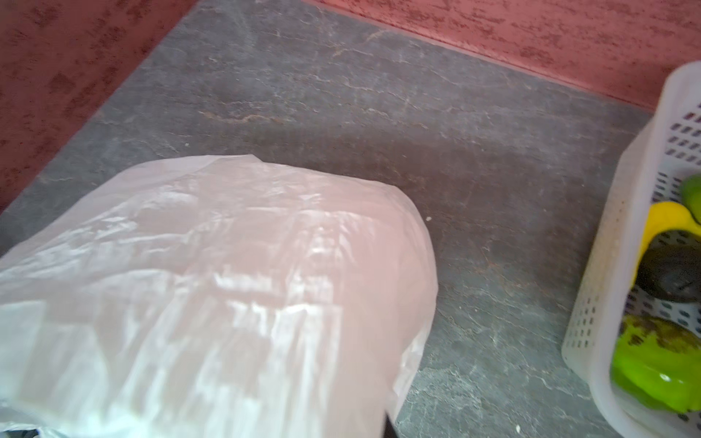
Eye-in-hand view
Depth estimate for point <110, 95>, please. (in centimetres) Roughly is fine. 55 cm
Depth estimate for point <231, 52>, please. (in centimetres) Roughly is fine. 50 cm
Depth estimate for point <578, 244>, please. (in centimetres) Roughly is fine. 31 cm
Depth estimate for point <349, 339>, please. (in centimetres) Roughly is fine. 14 cm
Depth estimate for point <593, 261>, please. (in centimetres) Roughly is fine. 28 cm
